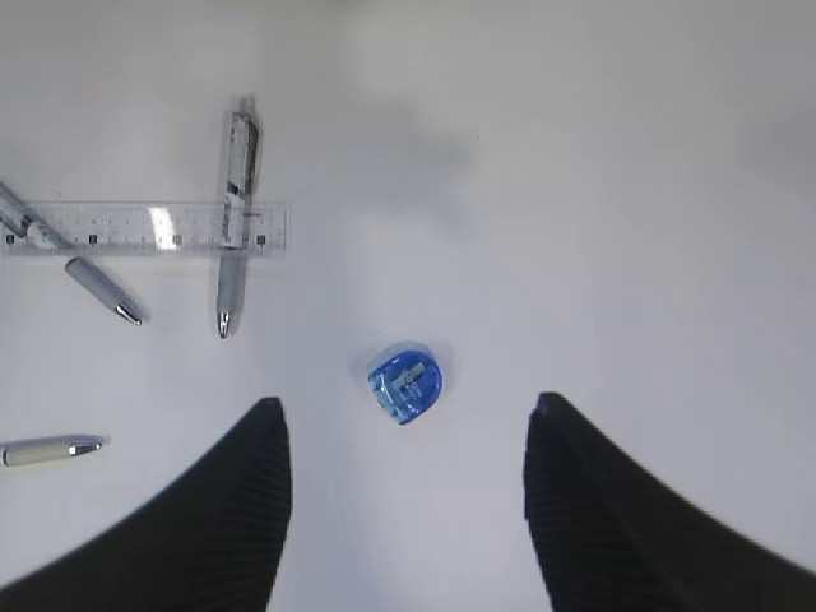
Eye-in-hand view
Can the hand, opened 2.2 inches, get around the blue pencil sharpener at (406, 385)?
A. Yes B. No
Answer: A
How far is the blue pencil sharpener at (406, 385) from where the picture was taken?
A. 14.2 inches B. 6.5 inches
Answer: A
